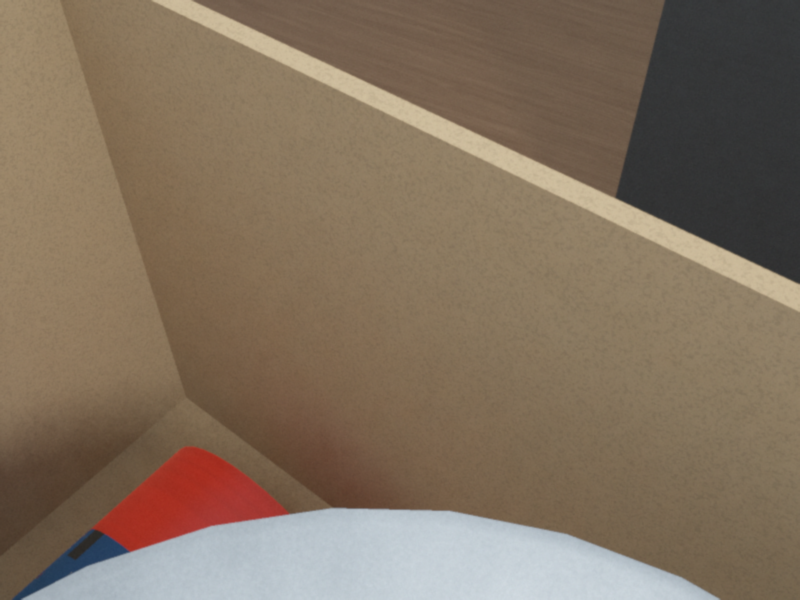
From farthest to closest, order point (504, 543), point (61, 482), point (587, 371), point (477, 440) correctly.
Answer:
point (61, 482), point (477, 440), point (587, 371), point (504, 543)

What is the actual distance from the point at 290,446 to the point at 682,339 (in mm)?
213

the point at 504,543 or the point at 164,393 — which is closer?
the point at 504,543

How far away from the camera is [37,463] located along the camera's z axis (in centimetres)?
34.0

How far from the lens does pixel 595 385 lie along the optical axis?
0.653ft

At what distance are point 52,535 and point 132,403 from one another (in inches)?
2.44

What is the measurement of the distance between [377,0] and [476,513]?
2375 millimetres

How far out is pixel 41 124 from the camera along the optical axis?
26.7 cm

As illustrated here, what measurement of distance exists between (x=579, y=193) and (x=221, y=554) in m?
0.097

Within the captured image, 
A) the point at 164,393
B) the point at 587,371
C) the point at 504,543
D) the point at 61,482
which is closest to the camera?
the point at 504,543

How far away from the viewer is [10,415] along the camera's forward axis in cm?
31.5

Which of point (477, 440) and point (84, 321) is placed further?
point (84, 321)

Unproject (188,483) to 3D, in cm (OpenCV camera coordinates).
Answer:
(-6.8, 5.9, 27.5)

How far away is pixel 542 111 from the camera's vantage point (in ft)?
6.910

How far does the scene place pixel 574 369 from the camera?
0.658ft

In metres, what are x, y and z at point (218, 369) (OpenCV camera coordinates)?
(-0.075, 0.029, 0.352)

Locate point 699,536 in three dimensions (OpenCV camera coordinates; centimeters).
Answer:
(7.3, 5.8, 20.9)

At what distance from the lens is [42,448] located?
1.109 feet

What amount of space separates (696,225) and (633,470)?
139.6 cm

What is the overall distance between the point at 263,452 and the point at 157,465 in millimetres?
47

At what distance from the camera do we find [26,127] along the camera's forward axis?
26.3cm

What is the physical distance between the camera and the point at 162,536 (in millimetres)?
260

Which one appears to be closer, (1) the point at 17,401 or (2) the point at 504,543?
(2) the point at 504,543
